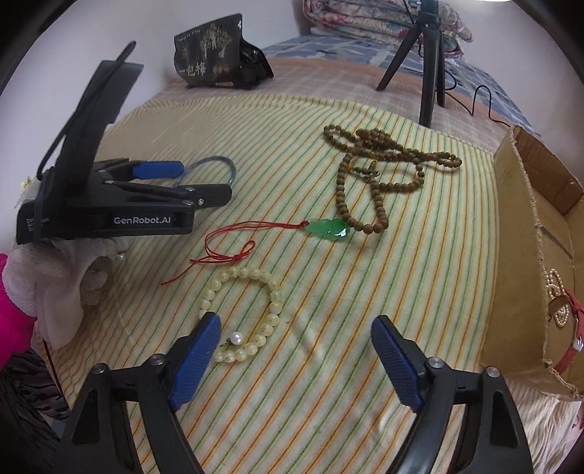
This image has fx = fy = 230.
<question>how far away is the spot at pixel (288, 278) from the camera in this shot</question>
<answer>144 millimetres.</answer>
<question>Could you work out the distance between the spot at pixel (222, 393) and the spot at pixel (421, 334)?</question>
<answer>127 millimetres.</answer>
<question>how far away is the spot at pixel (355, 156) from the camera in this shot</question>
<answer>190 millimetres.</answer>
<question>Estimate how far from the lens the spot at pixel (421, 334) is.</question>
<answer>116 millimetres.</answer>
